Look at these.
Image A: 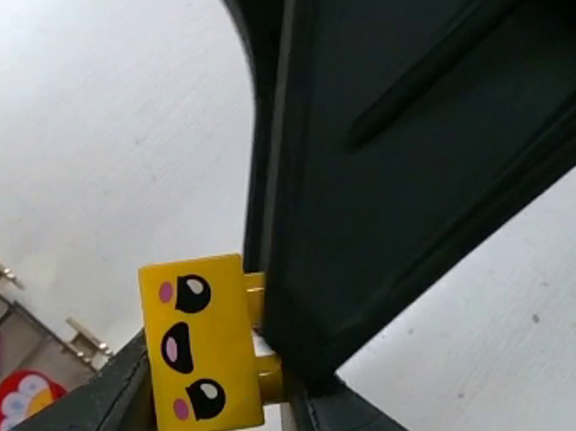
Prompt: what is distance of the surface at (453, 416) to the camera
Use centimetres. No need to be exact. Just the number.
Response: 39

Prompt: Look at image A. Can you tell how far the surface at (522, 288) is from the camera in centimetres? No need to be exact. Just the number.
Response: 43

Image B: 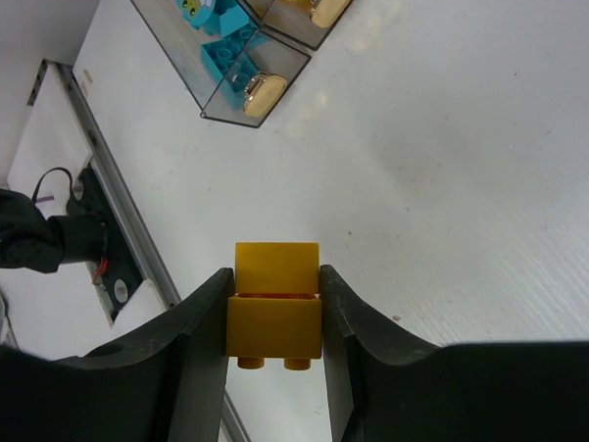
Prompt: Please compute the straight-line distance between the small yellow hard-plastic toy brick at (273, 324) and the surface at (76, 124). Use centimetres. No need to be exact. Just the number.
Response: 54

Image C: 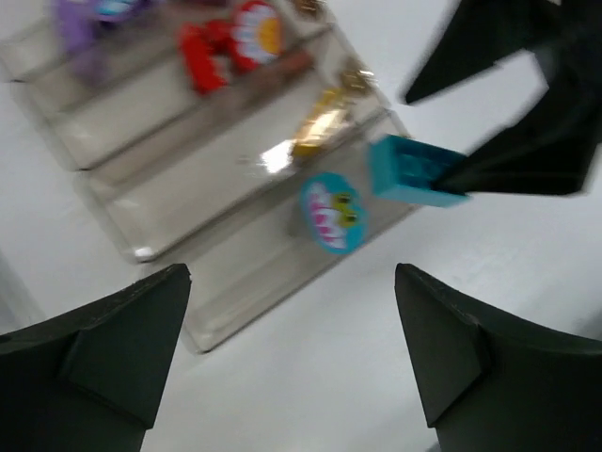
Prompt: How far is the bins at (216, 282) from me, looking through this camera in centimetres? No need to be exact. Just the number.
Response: 32

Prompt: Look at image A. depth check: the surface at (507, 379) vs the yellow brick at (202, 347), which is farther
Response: surface at (507, 379)

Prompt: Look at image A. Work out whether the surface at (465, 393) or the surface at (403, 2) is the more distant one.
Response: surface at (465, 393)

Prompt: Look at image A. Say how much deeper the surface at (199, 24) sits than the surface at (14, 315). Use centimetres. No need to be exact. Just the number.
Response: 11

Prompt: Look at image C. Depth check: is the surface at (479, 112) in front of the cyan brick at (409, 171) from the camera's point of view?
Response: no

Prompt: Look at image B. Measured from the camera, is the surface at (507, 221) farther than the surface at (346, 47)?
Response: no

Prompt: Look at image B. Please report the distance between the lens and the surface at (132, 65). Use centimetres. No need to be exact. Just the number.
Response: 47

